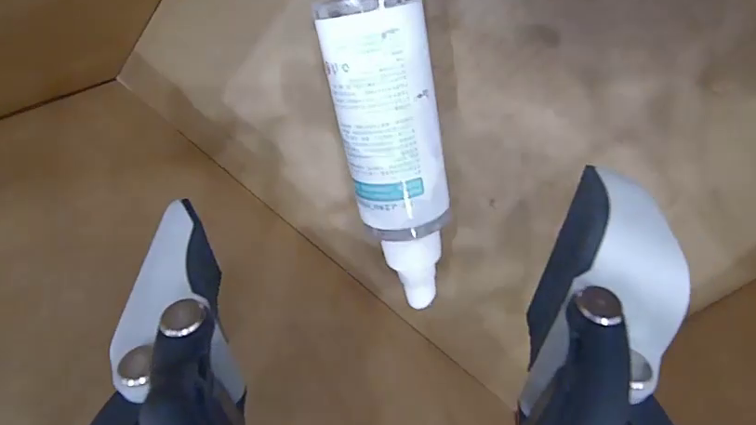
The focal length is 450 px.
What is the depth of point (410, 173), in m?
0.173
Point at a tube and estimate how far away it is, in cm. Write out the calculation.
Pixel: (379, 113)
Endpoints: (346, 157), (441, 141)
Size in the image = sqrt((441 - 346)^2 + (157 - 141)^2) = 96 px
Actual size: about 3.8 cm
Depth = focal length * actual size / size in the image = 450 * 3.8 / 96 = 17.8 cm
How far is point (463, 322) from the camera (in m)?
0.245
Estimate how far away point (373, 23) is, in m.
0.151
